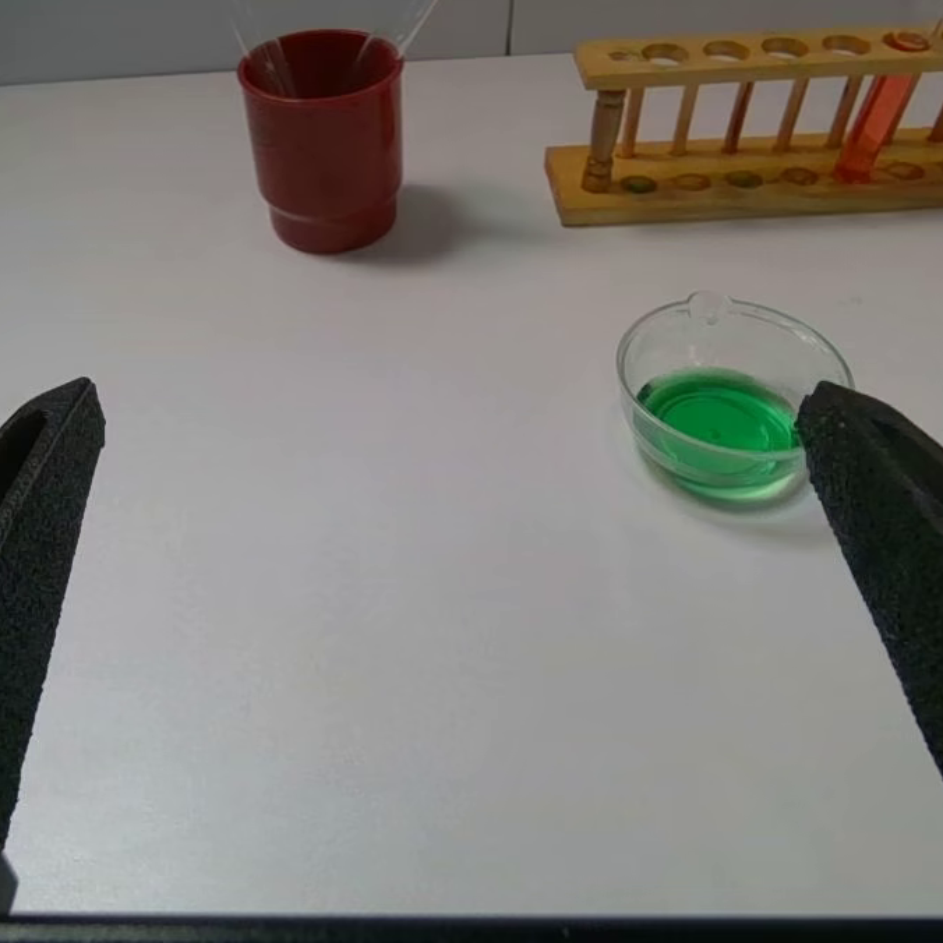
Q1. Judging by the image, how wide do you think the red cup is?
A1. About 7 centimetres across.

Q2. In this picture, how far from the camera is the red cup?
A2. 43 centimetres, roughly.

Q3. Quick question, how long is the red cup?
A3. About 12 centimetres.

